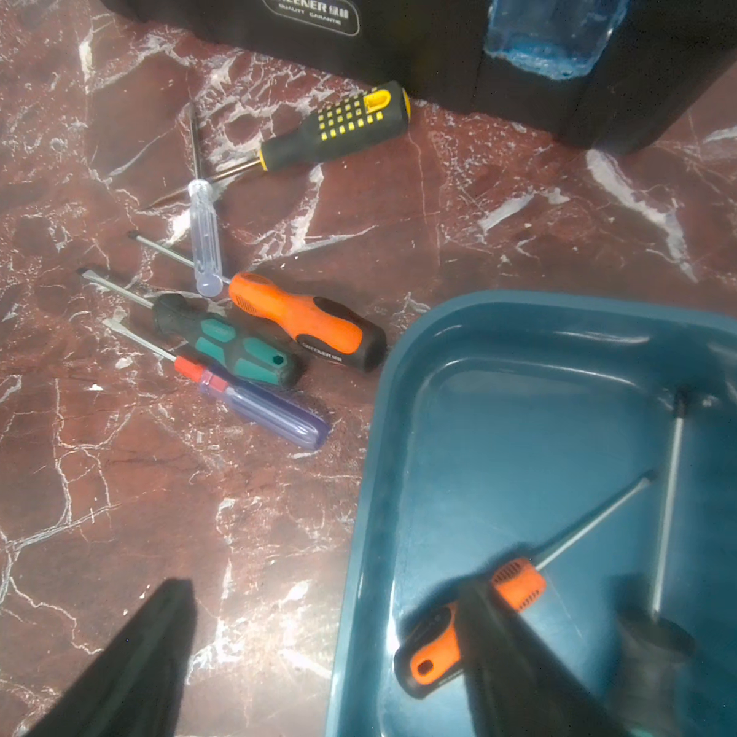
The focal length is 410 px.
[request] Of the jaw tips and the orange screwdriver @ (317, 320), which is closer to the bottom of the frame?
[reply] the jaw tips
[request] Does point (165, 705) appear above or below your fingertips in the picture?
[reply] below
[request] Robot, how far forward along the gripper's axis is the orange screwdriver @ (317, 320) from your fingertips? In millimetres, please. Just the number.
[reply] 150
